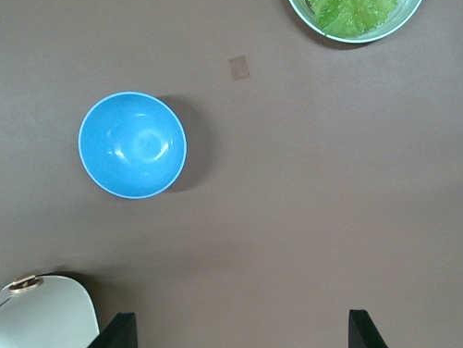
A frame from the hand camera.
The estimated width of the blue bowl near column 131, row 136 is 0.135 metres.
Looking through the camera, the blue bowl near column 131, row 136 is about 0.490 metres away.
